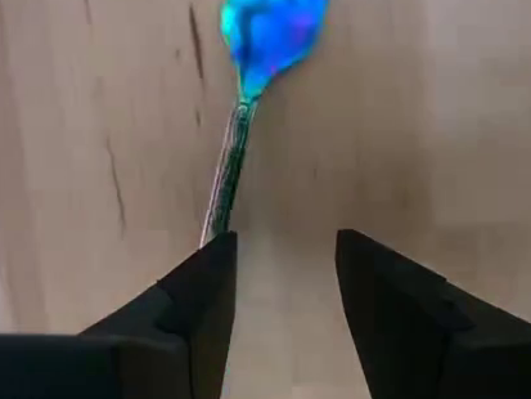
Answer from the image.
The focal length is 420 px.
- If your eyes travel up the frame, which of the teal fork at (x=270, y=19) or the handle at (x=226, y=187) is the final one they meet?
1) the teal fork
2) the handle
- 1) the teal fork
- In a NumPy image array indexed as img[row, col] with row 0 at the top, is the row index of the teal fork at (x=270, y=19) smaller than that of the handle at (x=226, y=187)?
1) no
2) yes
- 2) yes
